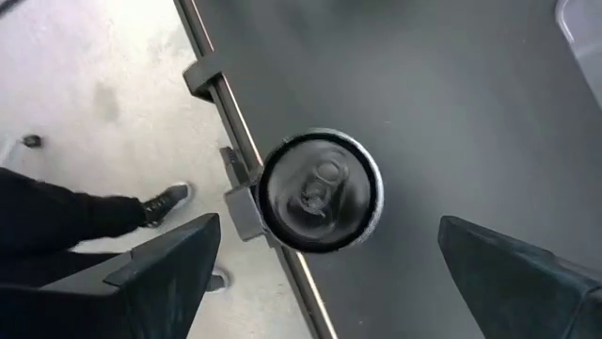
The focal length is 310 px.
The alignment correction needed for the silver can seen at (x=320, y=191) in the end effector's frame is 0.003 meters left and 0.002 meters up.
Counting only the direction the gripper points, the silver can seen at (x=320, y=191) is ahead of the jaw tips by 0.024 meters.
